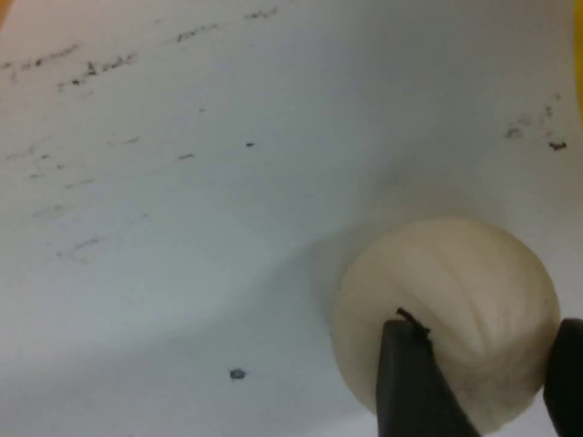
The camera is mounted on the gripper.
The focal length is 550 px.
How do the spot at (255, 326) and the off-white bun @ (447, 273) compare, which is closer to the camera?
off-white bun @ (447, 273)
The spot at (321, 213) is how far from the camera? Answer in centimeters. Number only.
14.7
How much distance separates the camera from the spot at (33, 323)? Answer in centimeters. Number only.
14.5
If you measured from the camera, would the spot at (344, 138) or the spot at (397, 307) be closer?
spot at (397, 307)
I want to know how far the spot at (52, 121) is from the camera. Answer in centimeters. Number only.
13.3
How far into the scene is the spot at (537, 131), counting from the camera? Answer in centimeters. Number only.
14.9
